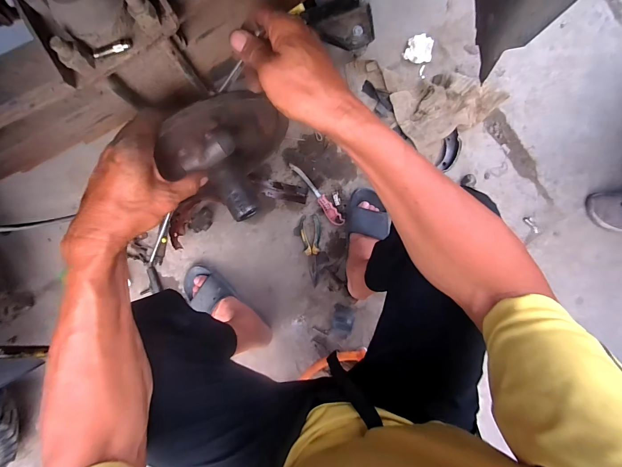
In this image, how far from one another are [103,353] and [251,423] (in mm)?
279

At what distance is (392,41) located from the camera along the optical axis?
0.858m

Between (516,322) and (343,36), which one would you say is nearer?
(516,322)

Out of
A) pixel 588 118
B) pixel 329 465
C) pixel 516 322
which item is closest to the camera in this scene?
pixel 516 322

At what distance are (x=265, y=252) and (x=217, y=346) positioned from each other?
32.6cm

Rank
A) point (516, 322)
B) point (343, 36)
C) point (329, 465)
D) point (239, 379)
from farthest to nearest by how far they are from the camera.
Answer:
point (343, 36) → point (239, 379) → point (329, 465) → point (516, 322)

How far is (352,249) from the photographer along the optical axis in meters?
0.803

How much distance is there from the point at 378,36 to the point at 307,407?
908mm

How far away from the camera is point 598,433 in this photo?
0.646 feet

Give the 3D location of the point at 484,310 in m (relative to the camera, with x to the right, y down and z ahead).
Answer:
(0.171, 0.076, 0.310)

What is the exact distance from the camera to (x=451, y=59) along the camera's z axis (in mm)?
882

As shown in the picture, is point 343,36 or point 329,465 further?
point 343,36

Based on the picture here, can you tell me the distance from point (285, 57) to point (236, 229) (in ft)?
2.016

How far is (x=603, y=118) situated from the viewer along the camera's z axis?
34.77 inches

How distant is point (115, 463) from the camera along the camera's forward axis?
29.7 cm

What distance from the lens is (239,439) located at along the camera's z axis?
473 millimetres

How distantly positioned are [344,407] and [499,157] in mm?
793

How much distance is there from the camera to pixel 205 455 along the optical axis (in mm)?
452

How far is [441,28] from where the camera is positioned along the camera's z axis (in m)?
0.865

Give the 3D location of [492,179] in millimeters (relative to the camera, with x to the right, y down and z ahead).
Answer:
(513, -153, 888)

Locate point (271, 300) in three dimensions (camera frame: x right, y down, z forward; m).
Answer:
(-0.108, 0.183, 0.856)

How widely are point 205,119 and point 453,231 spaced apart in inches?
10.96

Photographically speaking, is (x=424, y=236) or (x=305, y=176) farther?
(x=305, y=176)
